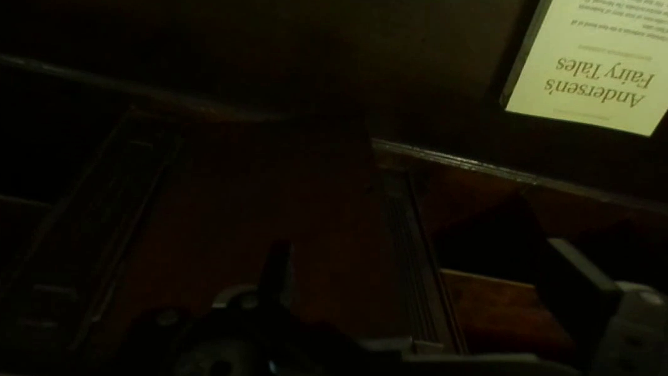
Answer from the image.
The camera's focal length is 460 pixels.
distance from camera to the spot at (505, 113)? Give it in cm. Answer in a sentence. The z-distance from the camera to the spot at (505, 113) is 39.7 cm.
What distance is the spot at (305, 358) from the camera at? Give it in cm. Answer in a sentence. The spot at (305, 358) is at a depth of 9.1 cm.
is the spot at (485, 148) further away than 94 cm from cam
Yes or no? no
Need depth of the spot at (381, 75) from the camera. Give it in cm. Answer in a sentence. The camera sees the spot at (381, 75) at a depth of 37.4 cm.
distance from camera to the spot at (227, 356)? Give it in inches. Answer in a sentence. From where the picture was taken, the spot at (227, 356) is about 4.1 in away.
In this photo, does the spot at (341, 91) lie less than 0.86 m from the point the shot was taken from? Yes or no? yes
